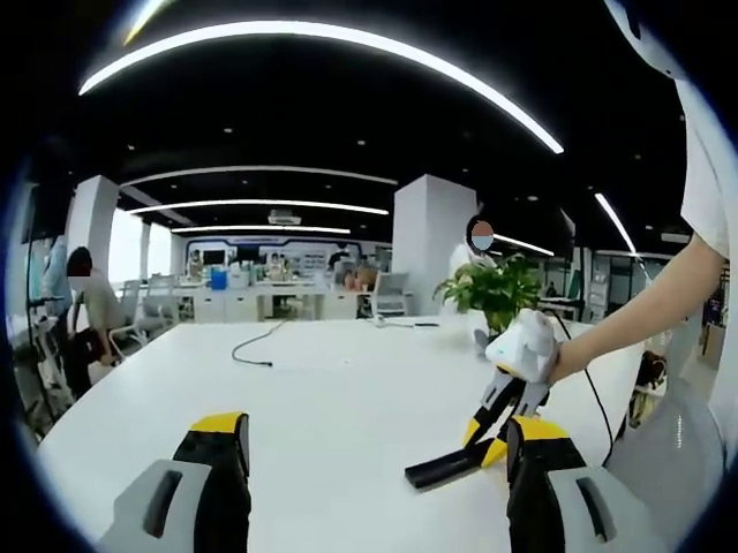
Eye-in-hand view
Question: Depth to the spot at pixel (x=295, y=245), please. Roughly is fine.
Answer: ~489 cm

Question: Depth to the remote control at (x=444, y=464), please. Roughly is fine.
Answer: ~24 cm

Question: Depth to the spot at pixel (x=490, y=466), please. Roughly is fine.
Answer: ~25 cm

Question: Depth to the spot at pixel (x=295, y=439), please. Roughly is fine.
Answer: ~30 cm

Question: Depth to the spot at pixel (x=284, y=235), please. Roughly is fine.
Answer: ~476 cm

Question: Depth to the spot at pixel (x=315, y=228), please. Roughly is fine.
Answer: ~498 cm

